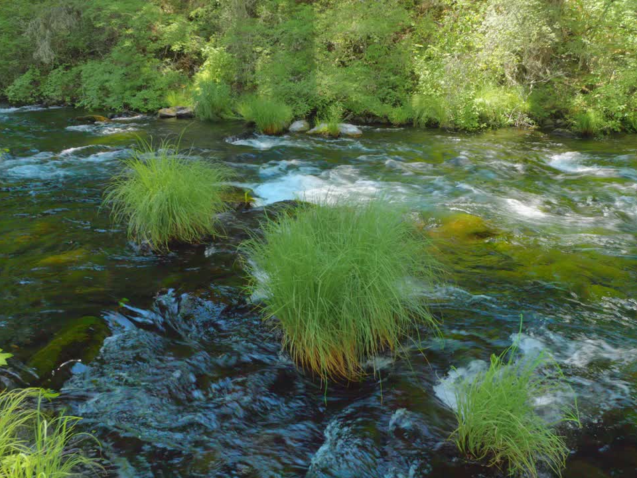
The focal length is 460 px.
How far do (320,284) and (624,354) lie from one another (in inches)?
99.9

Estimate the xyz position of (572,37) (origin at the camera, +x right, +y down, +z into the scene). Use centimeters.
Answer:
(792, -626, 1401)

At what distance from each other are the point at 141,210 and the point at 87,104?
15.1 m

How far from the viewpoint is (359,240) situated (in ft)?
11.7

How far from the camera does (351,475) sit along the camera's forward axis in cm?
266

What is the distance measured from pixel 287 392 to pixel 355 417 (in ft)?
1.82

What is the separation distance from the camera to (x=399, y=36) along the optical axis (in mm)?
16524

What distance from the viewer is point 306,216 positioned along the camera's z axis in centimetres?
391

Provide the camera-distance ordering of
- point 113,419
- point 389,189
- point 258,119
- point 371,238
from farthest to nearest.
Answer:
1. point 258,119
2. point 389,189
3. point 371,238
4. point 113,419

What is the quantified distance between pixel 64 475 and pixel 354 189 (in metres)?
6.49

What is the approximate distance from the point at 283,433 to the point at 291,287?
1015mm

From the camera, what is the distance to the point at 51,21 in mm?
18970

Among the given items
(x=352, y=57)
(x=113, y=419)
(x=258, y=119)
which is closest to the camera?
(x=113, y=419)

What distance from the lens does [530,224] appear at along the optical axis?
6.56 m

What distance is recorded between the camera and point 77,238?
5.87 metres

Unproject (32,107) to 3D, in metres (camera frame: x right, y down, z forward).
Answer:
(-11.15, -5.12, 18.02)

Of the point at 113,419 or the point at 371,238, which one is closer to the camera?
the point at 113,419

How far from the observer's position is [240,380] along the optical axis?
3450 millimetres

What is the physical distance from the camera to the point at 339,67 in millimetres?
15607

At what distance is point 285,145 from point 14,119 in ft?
32.3

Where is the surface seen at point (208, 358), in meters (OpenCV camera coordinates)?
(-0.89, 0.96, 3.68)

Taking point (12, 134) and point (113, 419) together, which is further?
point (12, 134)

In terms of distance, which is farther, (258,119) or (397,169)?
(258,119)
